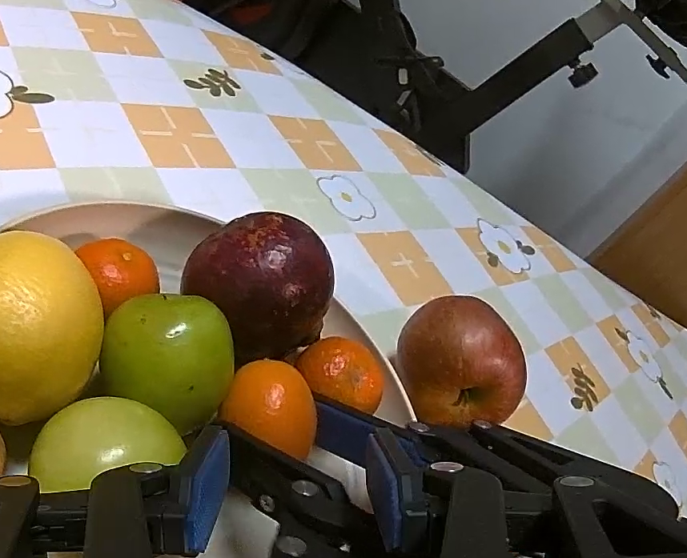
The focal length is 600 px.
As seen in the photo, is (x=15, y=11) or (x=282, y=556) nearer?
(x=282, y=556)

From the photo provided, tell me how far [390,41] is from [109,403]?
82.7 cm

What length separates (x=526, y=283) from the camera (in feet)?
1.481

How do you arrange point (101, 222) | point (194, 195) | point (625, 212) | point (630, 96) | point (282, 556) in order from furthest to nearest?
point (625, 212) > point (630, 96) > point (194, 195) > point (101, 222) > point (282, 556)

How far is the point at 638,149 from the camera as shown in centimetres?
118.6

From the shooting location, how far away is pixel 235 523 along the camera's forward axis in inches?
7.67

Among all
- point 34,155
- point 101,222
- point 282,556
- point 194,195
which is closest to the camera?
point 282,556

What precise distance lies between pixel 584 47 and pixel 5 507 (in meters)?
1.035

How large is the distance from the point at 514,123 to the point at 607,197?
0.270m

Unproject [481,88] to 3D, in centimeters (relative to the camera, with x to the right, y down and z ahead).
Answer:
(25.1, -34.2, 101.9)

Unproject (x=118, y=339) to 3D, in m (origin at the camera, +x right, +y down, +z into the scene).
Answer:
(-0.069, 0.018, 0.175)

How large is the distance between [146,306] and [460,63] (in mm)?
1257

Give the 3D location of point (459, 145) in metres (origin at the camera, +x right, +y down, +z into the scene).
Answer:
(0.222, -0.255, 1.109)

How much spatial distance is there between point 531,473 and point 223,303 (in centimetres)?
12.2

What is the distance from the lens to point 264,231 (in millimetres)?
217

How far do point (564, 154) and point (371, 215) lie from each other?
1.033 m

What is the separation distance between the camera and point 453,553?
7.5 centimetres

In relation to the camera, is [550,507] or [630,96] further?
[630,96]

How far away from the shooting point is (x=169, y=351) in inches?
6.89

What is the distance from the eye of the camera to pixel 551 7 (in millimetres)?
1143

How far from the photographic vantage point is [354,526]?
14.1 cm

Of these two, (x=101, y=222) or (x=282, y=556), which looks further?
(x=101, y=222)

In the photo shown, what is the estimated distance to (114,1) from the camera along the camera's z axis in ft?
1.282
